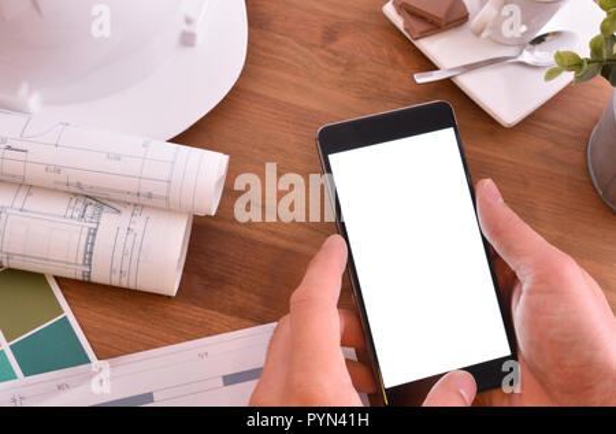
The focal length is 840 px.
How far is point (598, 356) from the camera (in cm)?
46.6
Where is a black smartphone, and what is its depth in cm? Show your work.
Position in the image: (415, 249)
Endpoints: (379, 115), (478, 389)
Size in the image = sqrt((478 - 379)^2 + (389 - 115)^2) = 291 px
Real size ≈ 16.9 cm
Distance = focal length * real size / size in the image = 840 * 16.9 / 291 = 48.8 cm
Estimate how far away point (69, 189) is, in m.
0.465
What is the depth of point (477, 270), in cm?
49.0
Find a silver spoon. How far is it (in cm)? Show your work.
Position in the image: (526, 56)
Endpoints: (416, 81), (575, 40)
Size in the image = sqrt((575 - 416)^2 + (81 - 40)^2) = 164 px
Real size ≈ 10.0 cm
Distance = focal length * real size / size in the image = 840 * 10.0 / 164 = 51.2 cm
